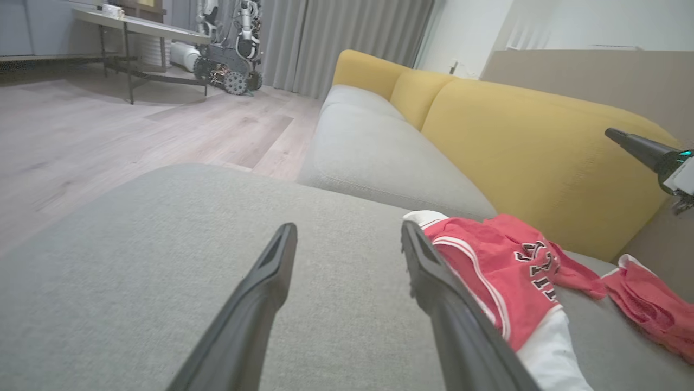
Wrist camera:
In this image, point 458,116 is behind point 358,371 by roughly 38.9 inches.
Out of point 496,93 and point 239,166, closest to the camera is point 496,93.
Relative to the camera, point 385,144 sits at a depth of 35.3 inches.
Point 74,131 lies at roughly 44.5 inches from the camera.
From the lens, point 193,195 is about 14.4 inches away.
